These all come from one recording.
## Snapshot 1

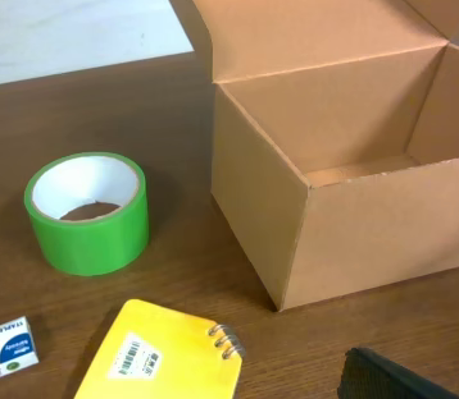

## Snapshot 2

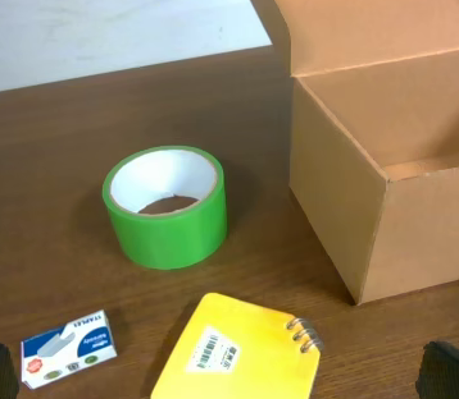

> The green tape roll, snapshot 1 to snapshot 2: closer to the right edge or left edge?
right edge
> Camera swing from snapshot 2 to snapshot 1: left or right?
right
